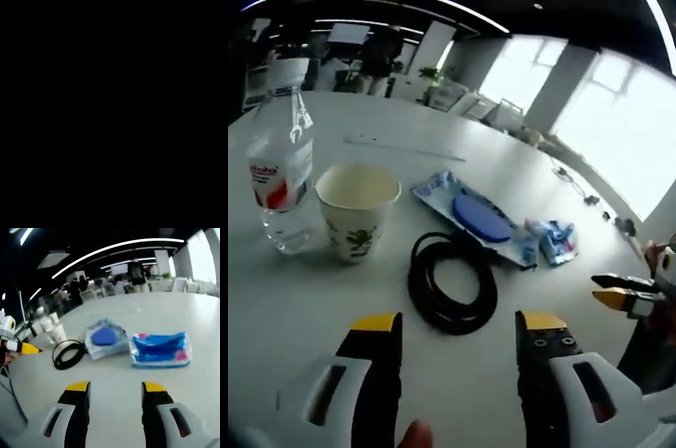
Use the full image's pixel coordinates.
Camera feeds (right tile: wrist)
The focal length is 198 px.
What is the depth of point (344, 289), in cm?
16.0
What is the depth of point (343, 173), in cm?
15.5
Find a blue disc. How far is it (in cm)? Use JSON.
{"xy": [483, 214], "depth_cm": 31.8}
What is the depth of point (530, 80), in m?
2.46
